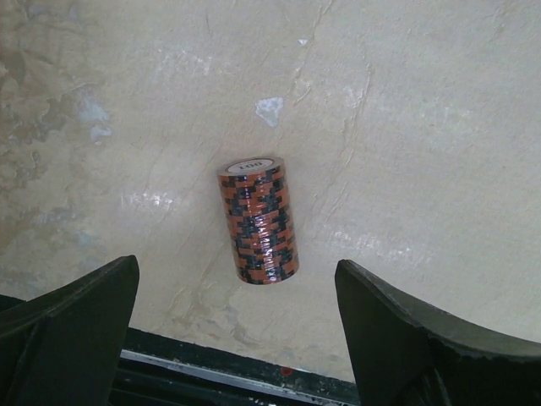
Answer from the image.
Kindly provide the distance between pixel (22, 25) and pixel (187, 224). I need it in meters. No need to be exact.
0.15 meters
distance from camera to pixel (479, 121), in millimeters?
222 millimeters
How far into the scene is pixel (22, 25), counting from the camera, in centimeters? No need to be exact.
20 centimeters
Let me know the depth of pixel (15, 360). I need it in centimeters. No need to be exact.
7 centimeters
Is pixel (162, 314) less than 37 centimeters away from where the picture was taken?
Yes
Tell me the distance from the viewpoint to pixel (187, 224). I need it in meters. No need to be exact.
0.24 meters
